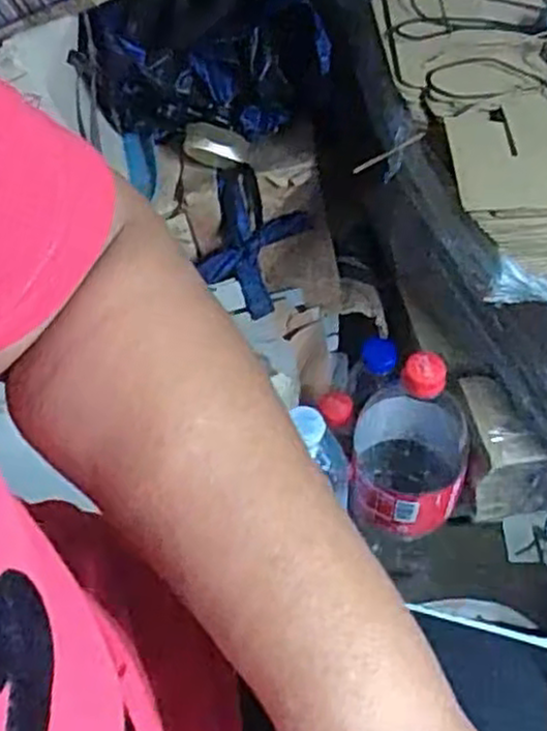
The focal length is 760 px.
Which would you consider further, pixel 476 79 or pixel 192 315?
pixel 476 79

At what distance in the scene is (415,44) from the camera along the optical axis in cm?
51.3

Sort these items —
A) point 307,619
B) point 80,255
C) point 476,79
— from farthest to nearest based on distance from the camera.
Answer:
point 476,79, point 80,255, point 307,619

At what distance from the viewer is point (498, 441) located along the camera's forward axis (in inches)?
24.49

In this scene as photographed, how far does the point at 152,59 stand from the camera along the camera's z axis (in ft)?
1.861

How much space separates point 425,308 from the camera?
0.699m

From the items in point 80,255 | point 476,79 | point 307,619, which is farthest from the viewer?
point 476,79

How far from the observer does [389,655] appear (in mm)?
226

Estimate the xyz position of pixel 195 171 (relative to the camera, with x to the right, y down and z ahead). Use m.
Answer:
(-0.062, -0.156, 0.598)

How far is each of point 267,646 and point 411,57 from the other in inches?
16.12

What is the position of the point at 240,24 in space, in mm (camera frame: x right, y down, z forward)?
(-25, -254, 548)

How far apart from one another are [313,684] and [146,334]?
0.118 m

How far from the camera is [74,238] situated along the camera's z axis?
0.815 ft

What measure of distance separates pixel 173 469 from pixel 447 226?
0.914 feet

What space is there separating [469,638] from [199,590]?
0.163 m

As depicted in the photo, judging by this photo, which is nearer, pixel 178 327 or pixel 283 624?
pixel 283 624

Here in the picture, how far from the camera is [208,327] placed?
268mm

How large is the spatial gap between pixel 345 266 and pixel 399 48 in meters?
0.246

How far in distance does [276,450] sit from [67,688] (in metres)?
0.092

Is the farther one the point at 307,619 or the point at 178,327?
the point at 178,327

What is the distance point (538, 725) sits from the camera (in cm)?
31.7

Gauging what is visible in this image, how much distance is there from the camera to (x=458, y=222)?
1.477 ft

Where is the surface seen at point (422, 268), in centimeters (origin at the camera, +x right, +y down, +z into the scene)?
(13.6, -9.0, 68.9)
